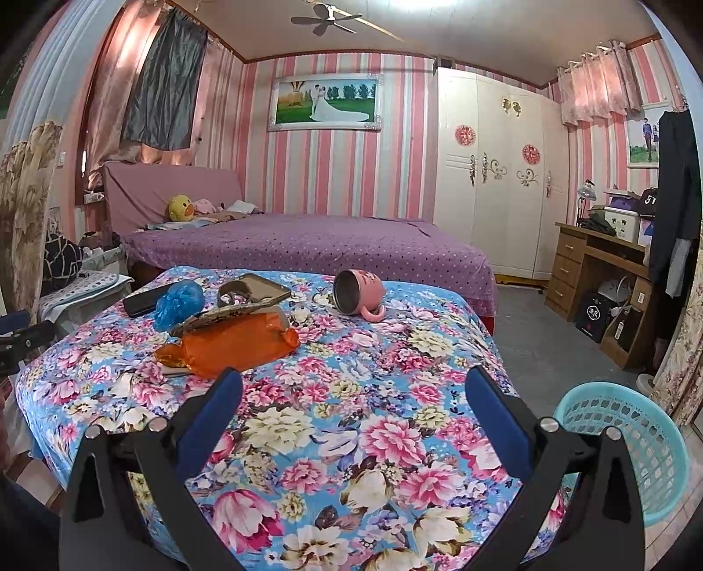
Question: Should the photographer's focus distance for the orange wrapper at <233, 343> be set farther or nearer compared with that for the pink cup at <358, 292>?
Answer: Nearer

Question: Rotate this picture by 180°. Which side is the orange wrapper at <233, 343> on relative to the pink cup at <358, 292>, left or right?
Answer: Right

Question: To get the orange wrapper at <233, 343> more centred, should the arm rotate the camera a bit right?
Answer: No

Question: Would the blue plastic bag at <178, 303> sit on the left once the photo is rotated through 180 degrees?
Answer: No

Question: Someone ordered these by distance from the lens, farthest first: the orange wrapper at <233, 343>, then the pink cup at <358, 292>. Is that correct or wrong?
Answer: Wrong

